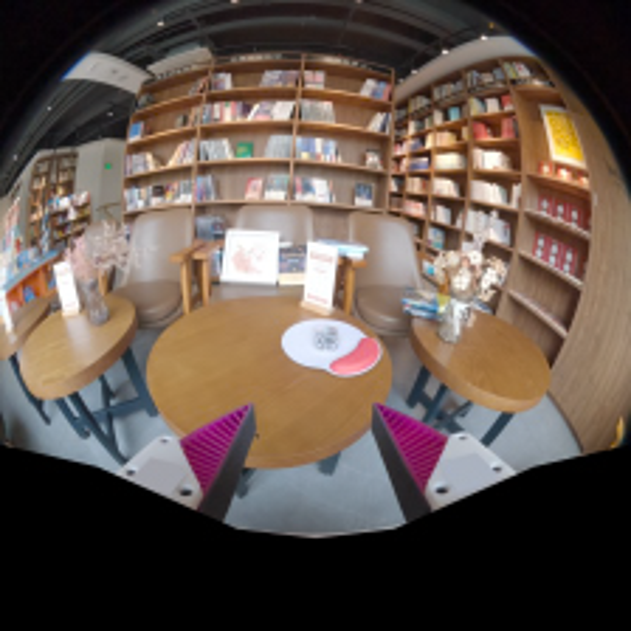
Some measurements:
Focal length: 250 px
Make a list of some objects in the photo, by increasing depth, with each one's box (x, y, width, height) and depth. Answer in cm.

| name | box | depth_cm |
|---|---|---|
| round wooden side table | [146, 296, 246, 177] | 55.2 |
| round wooden side table | [408, 310, 141, 135] | 59.7 |
| glass flower vase | [437, 299, 33, 45] | 67.1 |
| white table sign | [301, 242, 37, 71] | 76.7 |
| brown leather chair | [113, 208, 90, 119] | 120.0 |
| framed picture | [220, 228, 59, 57] | 125.7 |
| book | [279, 245, 28, 40] | 127.9 |
| brown leather chair | [234, 206, 79, 39] | 132.5 |
| brown leather chair | [349, 211, 82, 124] | 143.6 |
| book | [234, 141, 20, 17] | 186.5 |
| book | [265, 175, 25, 25] | 193.9 |
| book | [245, 177, 17, 23] | 209.8 |
| book | [355, 183, 20, 25] | 215.8 |

